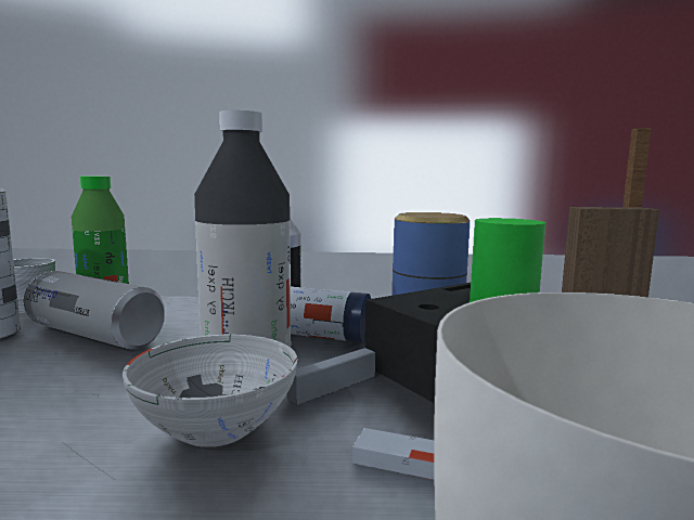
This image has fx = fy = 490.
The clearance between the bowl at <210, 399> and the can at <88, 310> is 105 millimeters.
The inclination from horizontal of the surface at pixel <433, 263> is 90°.
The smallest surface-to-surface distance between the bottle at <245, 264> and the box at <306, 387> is 36 millimeters.
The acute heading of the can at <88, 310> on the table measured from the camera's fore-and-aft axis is 61°.
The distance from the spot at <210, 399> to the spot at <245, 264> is 120 millimeters.
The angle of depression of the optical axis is 10°.
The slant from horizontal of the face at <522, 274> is 90°.
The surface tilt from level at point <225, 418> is 66°.
